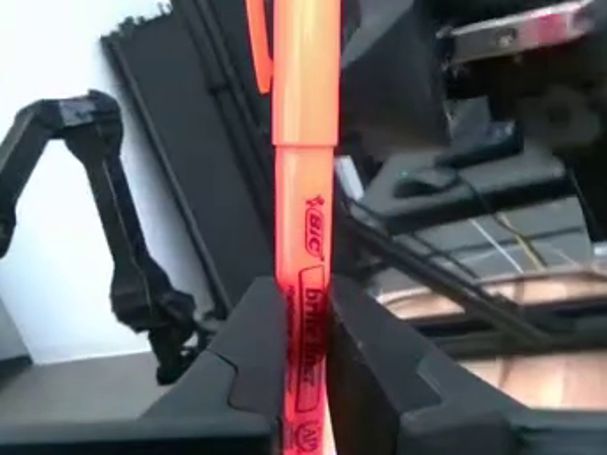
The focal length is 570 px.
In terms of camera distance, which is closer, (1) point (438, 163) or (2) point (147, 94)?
(1) point (438, 163)

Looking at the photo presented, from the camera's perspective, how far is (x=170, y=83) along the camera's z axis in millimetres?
3096

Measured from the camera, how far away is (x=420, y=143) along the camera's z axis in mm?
176

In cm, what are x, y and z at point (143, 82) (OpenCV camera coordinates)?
(-87.4, -79.6, 302.5)

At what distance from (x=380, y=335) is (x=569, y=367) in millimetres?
527

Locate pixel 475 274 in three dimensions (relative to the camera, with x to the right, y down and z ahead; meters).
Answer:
(0.226, 0.061, 0.784)

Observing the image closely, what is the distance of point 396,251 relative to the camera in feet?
1.960

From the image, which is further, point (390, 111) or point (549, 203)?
point (549, 203)

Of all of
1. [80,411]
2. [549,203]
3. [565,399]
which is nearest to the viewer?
[565,399]

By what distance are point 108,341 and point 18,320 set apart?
0.664 metres

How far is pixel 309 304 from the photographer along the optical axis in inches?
3.82

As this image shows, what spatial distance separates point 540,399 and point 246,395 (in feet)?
1.695

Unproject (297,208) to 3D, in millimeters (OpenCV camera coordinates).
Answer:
(-1, -3, 99)

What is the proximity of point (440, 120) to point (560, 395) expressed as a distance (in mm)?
425

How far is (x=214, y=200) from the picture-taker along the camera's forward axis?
3.150 m

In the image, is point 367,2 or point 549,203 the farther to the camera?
point 549,203

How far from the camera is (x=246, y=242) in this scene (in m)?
3.217

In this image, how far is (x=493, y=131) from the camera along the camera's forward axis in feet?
3.489

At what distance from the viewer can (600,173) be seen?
0.502m

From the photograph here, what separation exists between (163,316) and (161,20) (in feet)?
8.714

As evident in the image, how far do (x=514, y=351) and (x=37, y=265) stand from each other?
10.775ft

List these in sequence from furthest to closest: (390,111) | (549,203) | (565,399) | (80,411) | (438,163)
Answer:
1. (80,411)
2. (438,163)
3. (549,203)
4. (565,399)
5. (390,111)

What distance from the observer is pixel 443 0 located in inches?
6.39
